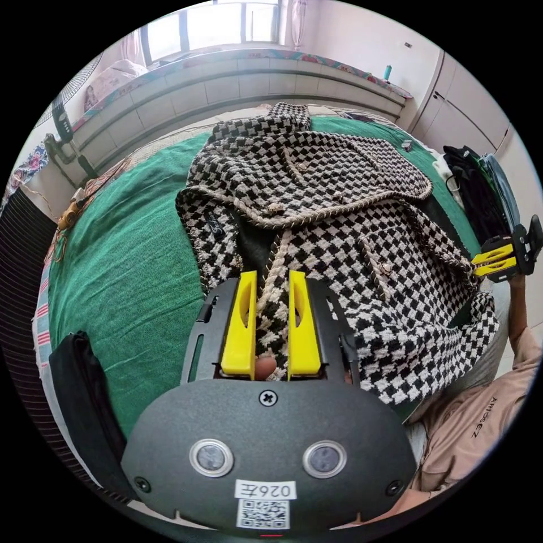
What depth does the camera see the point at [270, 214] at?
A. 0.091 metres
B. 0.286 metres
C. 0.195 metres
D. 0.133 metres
C.

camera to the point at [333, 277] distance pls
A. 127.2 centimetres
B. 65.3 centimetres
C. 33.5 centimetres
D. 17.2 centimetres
D.

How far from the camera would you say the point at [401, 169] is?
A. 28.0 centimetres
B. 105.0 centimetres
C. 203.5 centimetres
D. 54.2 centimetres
A.

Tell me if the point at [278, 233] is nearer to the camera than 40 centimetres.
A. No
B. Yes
B.

